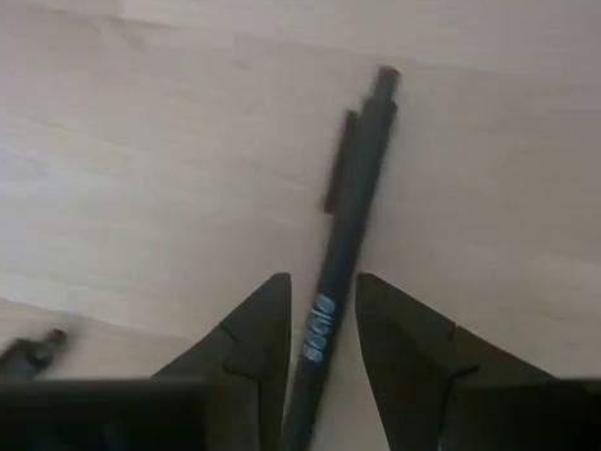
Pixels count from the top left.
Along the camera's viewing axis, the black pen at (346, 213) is 12 cm out.
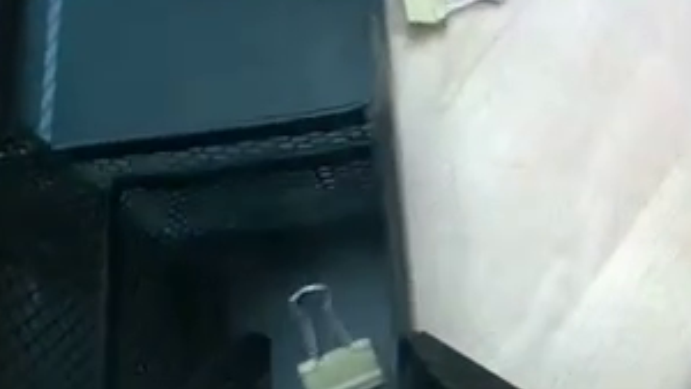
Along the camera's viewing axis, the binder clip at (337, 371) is 15 cm out.
